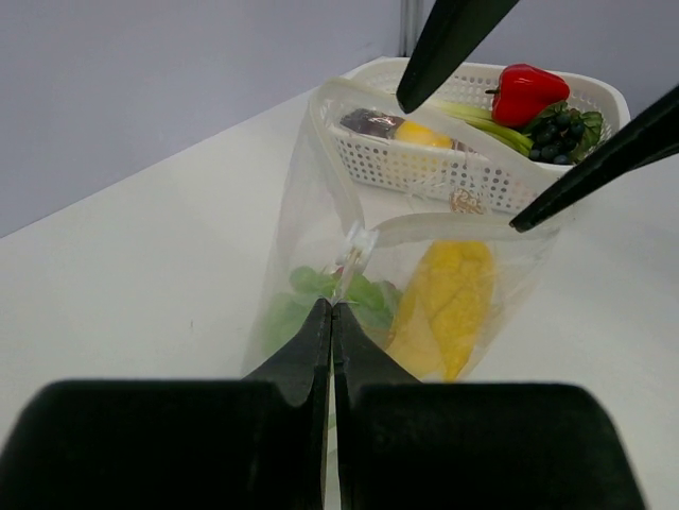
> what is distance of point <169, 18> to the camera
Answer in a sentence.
The depth is 0.544 m.
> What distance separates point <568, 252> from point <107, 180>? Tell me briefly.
Approximately 0.607 m.
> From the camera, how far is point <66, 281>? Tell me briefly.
0.465 m.
